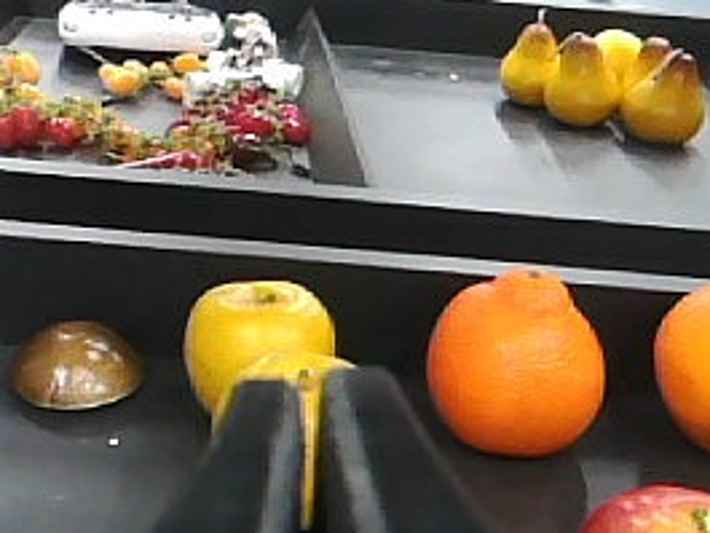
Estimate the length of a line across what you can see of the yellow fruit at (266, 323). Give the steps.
Real size ≈ 8.3 cm
Endpoints: (186, 362), (317, 299)
Apparent size = √((317 - 186)² + (362 - 299)²) = 145 px
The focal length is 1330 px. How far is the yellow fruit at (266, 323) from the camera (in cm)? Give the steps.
Distance = focal length · real size / apparent size = 1330 · 8.3 / 145 = 76.1 cm
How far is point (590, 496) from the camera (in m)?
0.734
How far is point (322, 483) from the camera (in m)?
0.098
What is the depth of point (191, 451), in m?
0.730
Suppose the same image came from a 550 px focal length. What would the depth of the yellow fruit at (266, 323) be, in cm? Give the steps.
Distance = focal length · real size / apparent size = 550 · 8.3 / 145 = 31.5 cm
